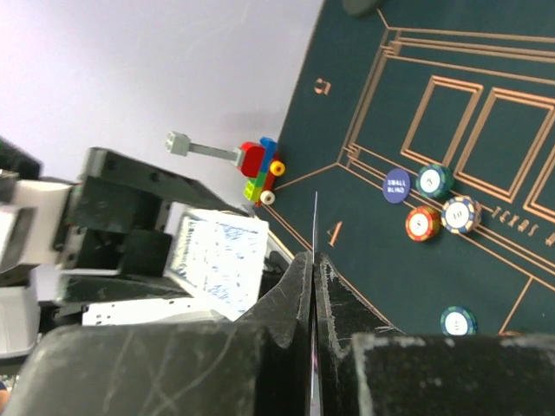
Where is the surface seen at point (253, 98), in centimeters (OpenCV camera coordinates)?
(-4.7, -22.7, 79.4)

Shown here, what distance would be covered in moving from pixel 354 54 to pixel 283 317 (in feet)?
2.009

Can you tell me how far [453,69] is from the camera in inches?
17.53

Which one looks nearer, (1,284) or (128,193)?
(128,193)

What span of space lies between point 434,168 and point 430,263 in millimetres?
115

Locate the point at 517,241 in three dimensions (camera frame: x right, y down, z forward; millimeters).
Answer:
(242, 34, 354)

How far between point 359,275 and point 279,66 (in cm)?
47.7

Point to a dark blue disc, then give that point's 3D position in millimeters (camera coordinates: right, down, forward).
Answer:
[395,185], at (161, -30, 497)

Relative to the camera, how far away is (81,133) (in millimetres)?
699

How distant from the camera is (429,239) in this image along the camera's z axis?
44.4 centimetres

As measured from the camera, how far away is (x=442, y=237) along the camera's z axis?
1.409ft

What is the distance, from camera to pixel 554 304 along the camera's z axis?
1.043ft

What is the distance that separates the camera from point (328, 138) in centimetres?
64.5

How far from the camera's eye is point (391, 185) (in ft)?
1.653

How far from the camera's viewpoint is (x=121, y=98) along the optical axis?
2.295ft

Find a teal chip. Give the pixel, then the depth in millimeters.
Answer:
(434,180), 422 millimeters

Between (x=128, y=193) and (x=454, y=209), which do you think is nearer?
(x=128, y=193)

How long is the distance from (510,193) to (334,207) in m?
0.285

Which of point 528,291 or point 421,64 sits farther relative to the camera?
point 421,64
